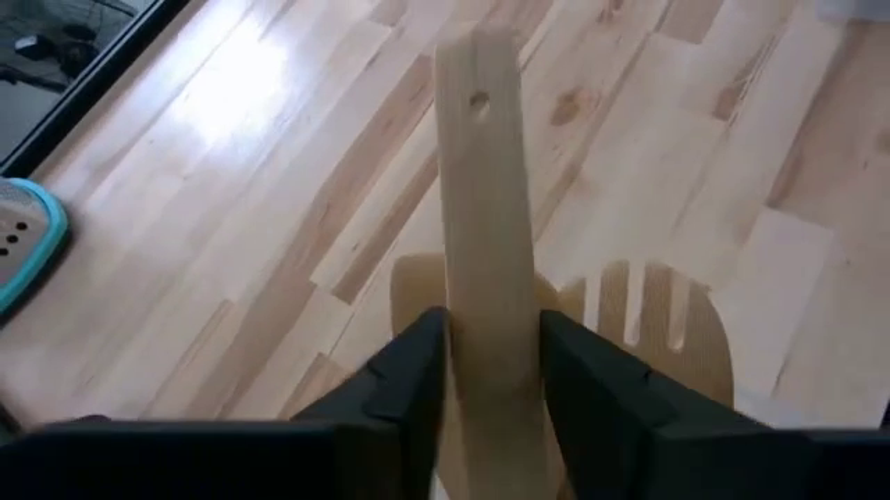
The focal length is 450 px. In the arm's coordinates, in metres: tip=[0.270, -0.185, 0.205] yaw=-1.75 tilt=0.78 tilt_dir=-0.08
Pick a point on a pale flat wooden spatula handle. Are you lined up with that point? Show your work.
Pale flat wooden spatula handle: at (480, 195)
Going straight down, the gripper lands at: (489, 332)
Gap right in the image: about -0.001 m
Gap up in the image: about 0.027 m
Image right, in the arm's axes = (cos(yaw), sin(yaw)) = (cos(-1.75), sin(-1.75)) = (-0.178, -0.984)
Image up, in the arm's axes = (-sin(yaw), cos(yaw)) = (0.984, -0.178)
Move = gap right * image right + gap up * image up = -0.001 * (-0.178, -0.984) + 0.027 * (0.984, -0.178) = (0.027, -0.004) m
Goal = tip + move = (0.270, -0.185) + (0.027, -0.004) = (0.297, -0.189) m
Distance to move = sqrt(0.027^2 + (-0.004)^2) = 0.027 m
Lined up (within 0.02 m)? 0.027 >= 0.02, so no
